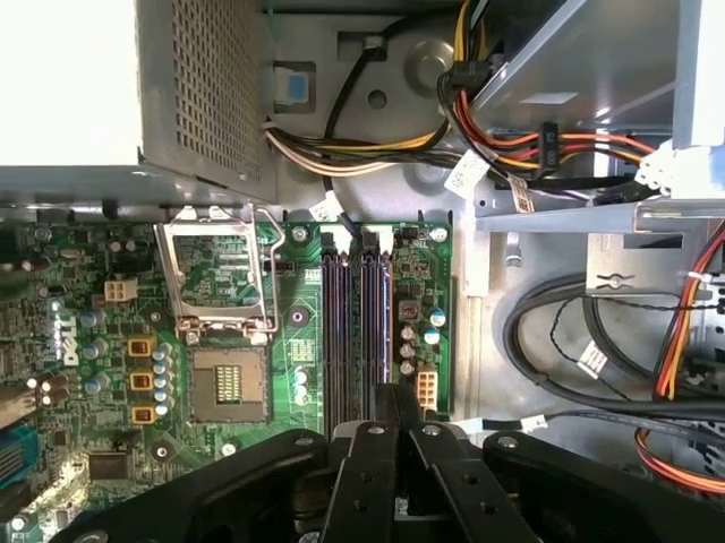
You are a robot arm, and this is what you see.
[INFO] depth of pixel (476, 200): 237 millimetres
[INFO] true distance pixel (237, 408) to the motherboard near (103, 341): 79 millimetres
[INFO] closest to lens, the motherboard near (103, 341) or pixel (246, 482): pixel (246, 482)
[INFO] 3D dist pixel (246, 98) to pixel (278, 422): 164 millimetres
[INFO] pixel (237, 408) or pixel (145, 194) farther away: pixel (237, 408)
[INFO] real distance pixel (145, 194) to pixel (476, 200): 158 millimetres
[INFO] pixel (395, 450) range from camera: 106 millimetres
